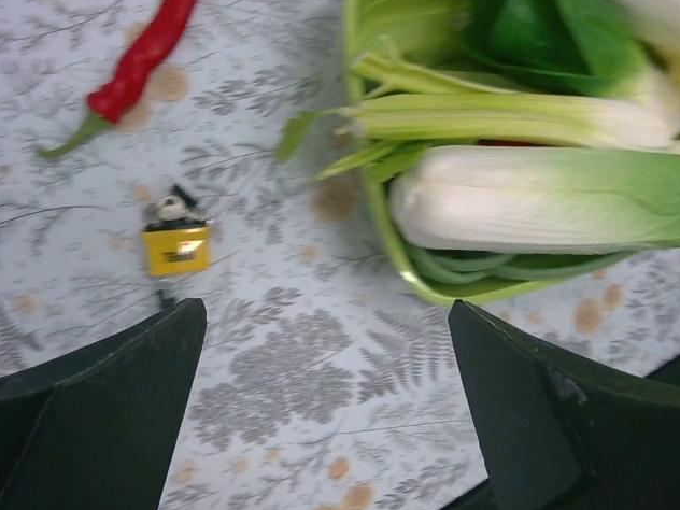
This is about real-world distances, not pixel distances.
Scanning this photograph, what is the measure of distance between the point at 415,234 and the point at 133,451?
21.5cm

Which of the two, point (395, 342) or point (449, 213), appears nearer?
point (449, 213)

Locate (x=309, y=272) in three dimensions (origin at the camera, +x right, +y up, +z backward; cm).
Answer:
(-2.7, -1.6, -37.0)

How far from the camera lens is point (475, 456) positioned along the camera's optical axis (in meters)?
0.44

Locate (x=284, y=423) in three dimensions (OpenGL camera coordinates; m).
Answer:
(-0.049, -0.150, -0.373)

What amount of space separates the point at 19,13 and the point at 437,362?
1.453 ft

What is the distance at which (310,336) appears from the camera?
0.38 m

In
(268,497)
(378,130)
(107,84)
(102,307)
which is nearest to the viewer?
(378,130)

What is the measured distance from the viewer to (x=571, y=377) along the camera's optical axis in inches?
3.23

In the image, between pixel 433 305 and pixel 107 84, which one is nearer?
pixel 107 84

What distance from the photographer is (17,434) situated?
60mm

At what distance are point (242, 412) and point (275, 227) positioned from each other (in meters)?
0.16

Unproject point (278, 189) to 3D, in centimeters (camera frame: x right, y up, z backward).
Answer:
(-5.2, 5.5, -35.7)

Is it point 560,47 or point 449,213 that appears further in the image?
point 560,47

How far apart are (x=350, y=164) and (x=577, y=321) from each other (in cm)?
34.8

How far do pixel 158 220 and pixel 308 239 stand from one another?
12.2 centimetres

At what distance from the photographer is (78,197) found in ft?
1.02

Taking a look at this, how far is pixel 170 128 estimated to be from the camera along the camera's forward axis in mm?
327

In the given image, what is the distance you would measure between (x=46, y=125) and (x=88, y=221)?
7.4 cm

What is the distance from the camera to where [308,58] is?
358mm

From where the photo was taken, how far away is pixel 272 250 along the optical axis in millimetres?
359

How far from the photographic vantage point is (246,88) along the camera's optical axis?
0.34 meters

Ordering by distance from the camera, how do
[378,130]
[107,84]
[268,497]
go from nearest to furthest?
[378,130]
[107,84]
[268,497]
